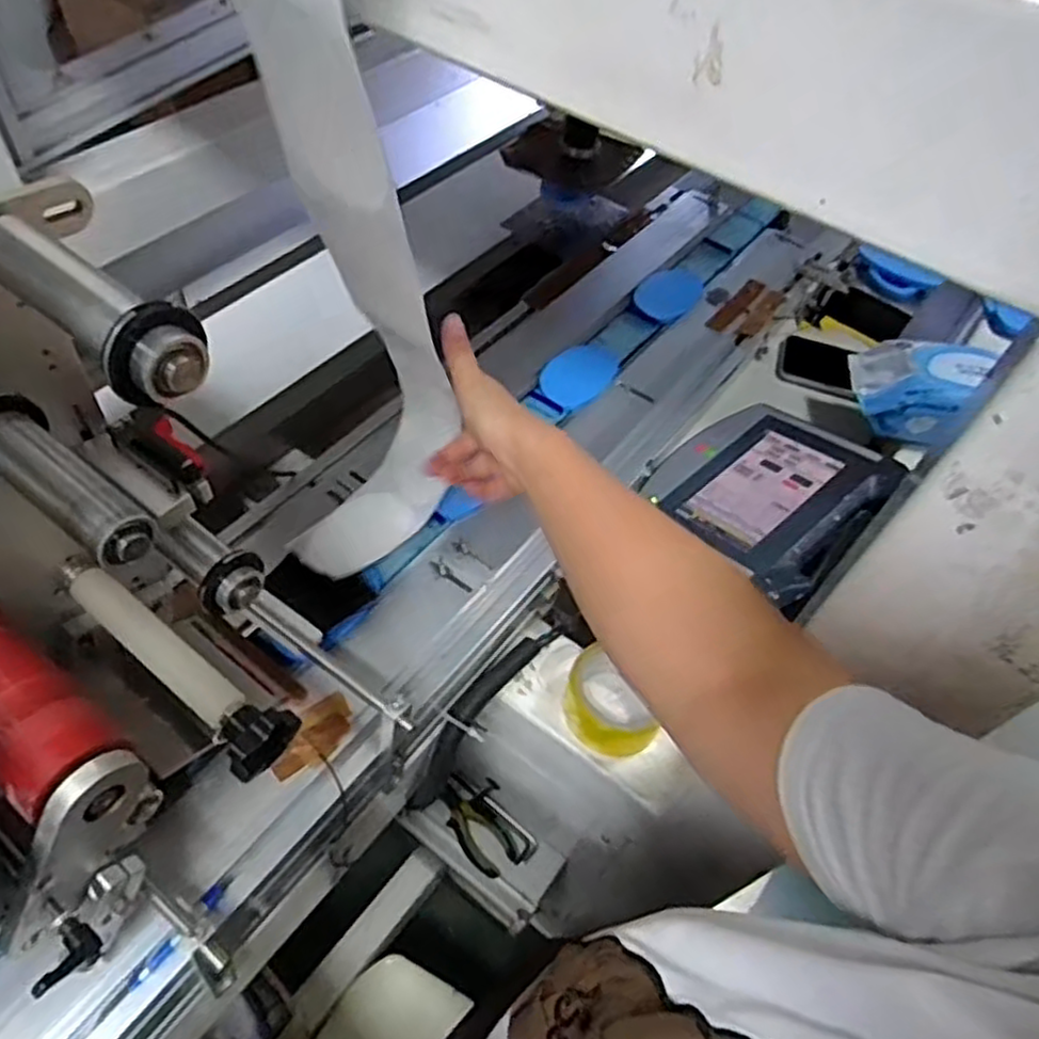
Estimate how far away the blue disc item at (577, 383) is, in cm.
85.2
